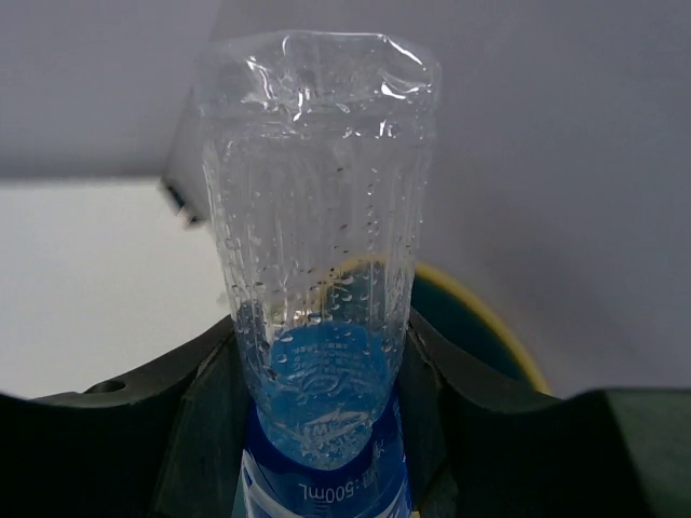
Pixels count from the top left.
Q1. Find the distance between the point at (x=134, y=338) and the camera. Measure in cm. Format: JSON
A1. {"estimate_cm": 51.4}

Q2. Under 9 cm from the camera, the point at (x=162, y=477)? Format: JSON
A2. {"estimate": true}

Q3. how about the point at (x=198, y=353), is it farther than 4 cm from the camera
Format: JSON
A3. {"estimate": true}

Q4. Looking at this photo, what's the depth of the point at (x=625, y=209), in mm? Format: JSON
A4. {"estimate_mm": 356}

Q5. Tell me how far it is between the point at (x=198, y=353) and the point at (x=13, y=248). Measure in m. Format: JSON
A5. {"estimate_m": 0.561}

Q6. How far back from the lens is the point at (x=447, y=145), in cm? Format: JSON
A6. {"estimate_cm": 44.1}

